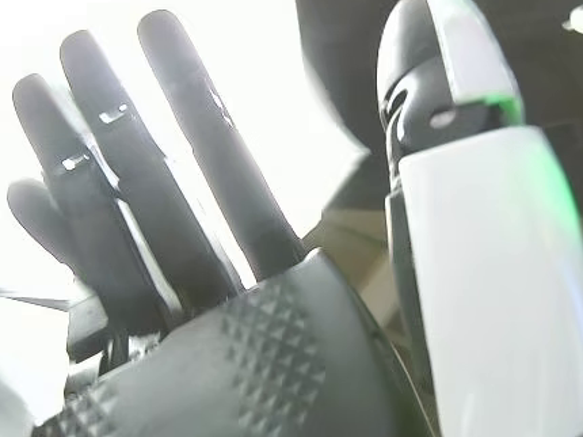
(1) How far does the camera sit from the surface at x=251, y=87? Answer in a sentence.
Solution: The distance from the camera to the surface at x=251, y=87 comes out to 0.712 m.
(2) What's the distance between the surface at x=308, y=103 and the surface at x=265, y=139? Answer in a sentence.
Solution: Going straight from the surface at x=308, y=103 to the surface at x=265, y=139 covers 0.110 m.
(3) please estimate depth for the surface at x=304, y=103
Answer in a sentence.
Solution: Seen from the camera, the surface at x=304, y=103 lies at a depth of 0.792 m.
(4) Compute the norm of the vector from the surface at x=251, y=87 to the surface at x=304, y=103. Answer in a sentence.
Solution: The surface at x=251, y=87 and the surface at x=304, y=103 sit about 0.115 m from each other.
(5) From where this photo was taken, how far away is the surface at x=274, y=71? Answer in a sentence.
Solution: Relative to the camera, the surface at x=274, y=71 sits at a depth of 0.731 m.
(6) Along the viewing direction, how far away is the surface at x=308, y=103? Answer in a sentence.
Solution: The surface at x=308, y=103 has a depth from the camera of 0.798 m.
